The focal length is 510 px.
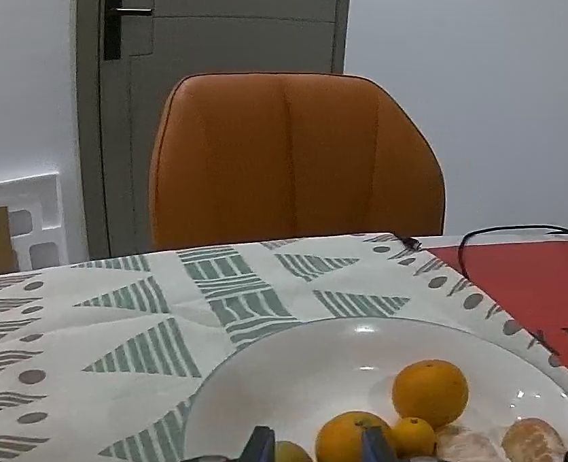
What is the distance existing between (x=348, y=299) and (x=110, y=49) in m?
1.37

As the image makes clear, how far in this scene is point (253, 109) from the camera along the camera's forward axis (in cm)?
75.0

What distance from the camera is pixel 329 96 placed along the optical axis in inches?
31.86

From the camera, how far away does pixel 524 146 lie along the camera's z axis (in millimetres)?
993

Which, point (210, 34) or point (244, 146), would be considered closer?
point (244, 146)

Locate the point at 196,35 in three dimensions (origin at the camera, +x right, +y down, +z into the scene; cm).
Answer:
(-28.4, -63.8, 153.5)

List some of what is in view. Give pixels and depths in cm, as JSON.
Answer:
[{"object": "white plate", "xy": [256, 367], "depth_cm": 26.6}, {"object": "orange chair", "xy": [297, 156], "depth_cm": 79.3}, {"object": "door", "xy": [223, 47], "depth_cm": 157.7}]

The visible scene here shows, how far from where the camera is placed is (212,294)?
0.40 metres

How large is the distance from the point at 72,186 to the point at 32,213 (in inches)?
6.19

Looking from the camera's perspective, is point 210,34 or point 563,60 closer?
point 563,60

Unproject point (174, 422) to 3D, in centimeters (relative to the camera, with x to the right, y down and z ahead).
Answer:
(-6.3, 10.4, 26.4)

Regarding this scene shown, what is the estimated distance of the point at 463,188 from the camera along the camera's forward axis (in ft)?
3.97

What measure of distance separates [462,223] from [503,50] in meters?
0.45

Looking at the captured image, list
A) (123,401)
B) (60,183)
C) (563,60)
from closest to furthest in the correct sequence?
(123,401) → (563,60) → (60,183)

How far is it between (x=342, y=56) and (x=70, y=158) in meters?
0.98

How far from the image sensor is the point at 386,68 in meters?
1.49

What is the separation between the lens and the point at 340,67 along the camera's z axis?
1.73 m

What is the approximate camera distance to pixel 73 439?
241mm
